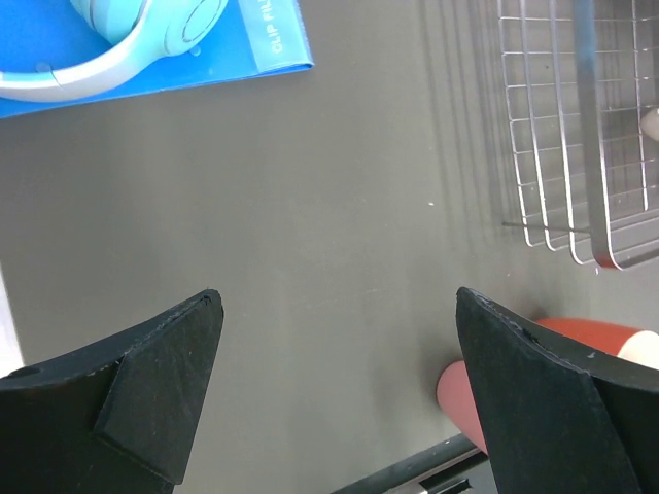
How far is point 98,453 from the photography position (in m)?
0.07

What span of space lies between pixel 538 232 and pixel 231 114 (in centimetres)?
32.7

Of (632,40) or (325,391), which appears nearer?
(325,391)

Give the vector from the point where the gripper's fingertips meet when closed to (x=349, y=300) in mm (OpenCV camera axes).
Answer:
(11, 24, 183)

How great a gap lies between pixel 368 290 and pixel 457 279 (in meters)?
0.10

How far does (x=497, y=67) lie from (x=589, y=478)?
39.5cm

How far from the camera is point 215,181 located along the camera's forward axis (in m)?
0.28

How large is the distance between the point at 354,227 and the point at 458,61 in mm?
185

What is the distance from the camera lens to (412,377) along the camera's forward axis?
0.36m

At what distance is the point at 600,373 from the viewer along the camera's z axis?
0.07m

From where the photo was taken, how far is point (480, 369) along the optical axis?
4.82 inches

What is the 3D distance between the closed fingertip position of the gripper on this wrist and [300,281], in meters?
0.17

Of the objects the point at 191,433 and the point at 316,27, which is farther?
the point at 316,27

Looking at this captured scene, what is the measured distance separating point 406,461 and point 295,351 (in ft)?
0.53

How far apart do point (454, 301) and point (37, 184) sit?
1.100 feet

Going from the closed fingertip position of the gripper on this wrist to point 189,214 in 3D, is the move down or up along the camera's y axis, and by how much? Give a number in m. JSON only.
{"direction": "up", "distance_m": 0.042}

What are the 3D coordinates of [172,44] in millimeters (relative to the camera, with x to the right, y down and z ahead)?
(-90, -113, 222)

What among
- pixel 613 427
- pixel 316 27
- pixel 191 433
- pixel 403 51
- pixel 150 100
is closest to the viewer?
pixel 613 427

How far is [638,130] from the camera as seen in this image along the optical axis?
47.9cm

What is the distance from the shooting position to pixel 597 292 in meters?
0.47

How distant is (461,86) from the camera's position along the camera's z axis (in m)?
0.37

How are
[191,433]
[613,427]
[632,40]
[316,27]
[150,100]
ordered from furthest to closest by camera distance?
[632,40], [316,27], [150,100], [191,433], [613,427]

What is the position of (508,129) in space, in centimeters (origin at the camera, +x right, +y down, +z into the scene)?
(17.1, -11.7, 39.3)

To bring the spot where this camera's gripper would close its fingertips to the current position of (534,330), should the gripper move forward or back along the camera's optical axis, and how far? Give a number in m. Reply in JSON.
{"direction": "back", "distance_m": 0.049}

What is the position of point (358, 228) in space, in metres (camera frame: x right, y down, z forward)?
(0.020, -0.015, 0.332)

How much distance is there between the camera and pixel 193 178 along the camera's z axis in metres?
0.28

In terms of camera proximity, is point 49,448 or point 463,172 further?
point 463,172
